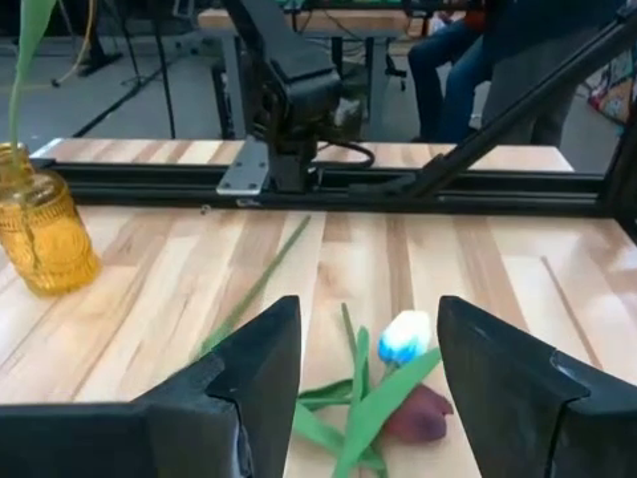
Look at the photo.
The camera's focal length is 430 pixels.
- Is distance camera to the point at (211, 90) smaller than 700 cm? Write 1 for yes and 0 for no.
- 1
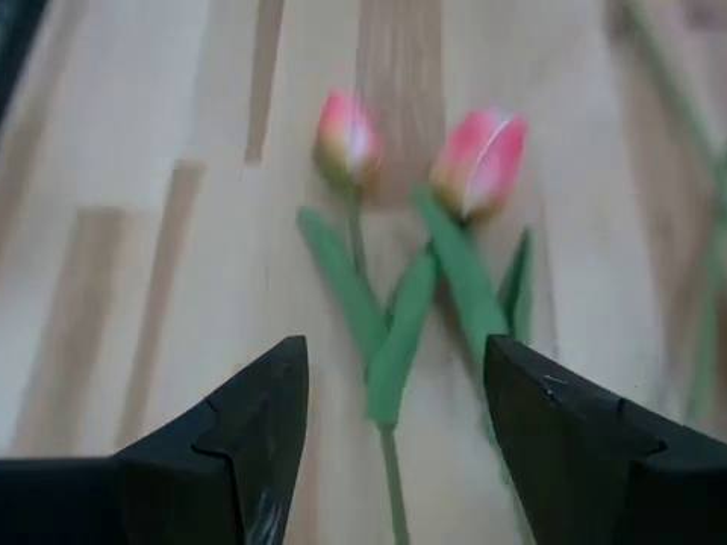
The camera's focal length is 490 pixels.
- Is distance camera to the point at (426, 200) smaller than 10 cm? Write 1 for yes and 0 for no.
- 0
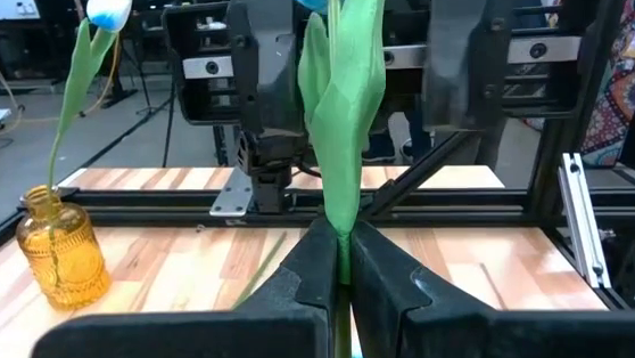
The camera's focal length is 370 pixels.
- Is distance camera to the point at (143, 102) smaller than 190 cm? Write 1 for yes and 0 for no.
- 0
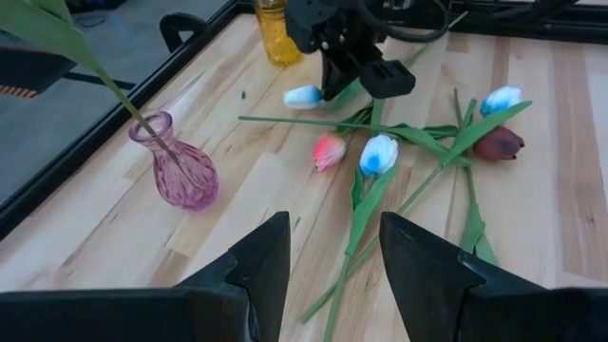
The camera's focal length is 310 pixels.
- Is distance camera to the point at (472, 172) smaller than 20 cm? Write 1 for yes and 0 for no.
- 0
